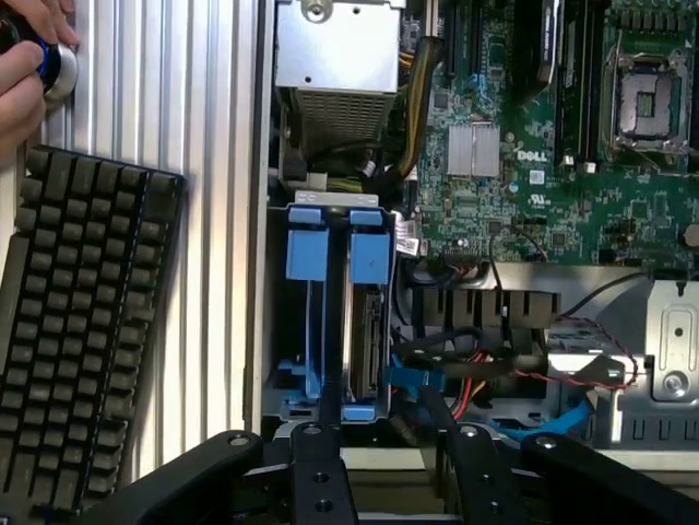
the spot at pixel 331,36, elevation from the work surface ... 16.6 cm
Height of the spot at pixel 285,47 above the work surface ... 16.7 cm
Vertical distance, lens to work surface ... 38.9 cm
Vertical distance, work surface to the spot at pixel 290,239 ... 16.1 cm
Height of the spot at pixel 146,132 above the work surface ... 0.0 cm
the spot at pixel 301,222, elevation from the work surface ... 15.2 cm
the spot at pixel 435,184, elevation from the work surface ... 1.6 cm
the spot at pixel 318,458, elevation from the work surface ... 29.7 cm
